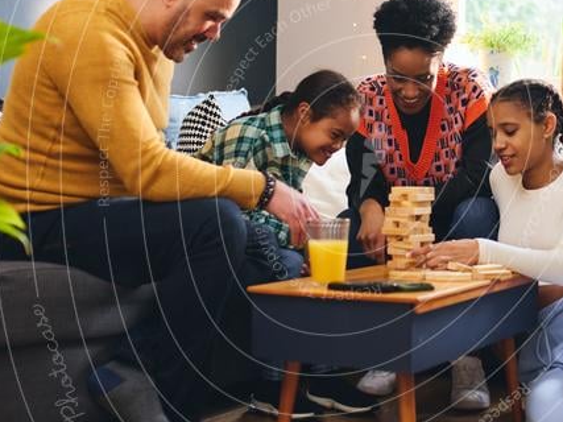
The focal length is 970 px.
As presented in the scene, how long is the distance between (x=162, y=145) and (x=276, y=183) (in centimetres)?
19

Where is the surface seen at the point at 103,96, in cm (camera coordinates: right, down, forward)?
(-27, -17, 150)

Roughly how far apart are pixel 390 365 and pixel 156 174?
476 mm

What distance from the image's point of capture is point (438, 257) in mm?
1654

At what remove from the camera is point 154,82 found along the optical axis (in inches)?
66.6

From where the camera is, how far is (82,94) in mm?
1505

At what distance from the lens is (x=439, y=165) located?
2.05 m

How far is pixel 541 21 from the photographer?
9.23 feet

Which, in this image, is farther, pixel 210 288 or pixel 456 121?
pixel 456 121

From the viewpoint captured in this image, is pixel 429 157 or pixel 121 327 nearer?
pixel 121 327

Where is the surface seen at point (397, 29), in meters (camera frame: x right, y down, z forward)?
(0.23, -0.36, 1.91)

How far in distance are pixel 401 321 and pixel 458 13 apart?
5.91 ft

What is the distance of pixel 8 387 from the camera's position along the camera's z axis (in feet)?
4.81

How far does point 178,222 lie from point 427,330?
0.44 metres

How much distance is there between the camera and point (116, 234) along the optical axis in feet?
5.12

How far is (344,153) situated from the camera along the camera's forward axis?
7.50ft

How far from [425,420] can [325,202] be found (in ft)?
2.21

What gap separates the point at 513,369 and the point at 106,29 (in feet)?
2.96

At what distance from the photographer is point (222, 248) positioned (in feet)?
5.18

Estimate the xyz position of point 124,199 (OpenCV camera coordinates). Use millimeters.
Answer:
(-248, -18, 1581)
